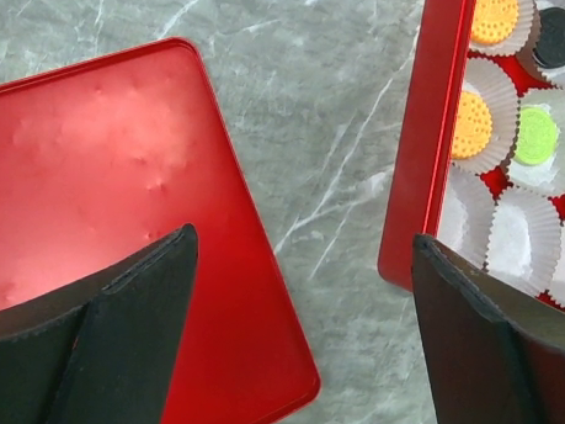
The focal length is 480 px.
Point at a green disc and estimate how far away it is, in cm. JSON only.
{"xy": [537, 139], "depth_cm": 36.7}
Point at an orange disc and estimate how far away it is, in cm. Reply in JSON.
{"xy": [472, 126], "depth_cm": 34.5}
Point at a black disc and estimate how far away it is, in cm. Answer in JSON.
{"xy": [558, 33], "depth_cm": 36.6}
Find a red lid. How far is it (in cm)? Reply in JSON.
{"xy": [91, 206], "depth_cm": 28.3}
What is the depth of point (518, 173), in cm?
37.2
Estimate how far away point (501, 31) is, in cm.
35.1
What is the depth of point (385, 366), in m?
0.342
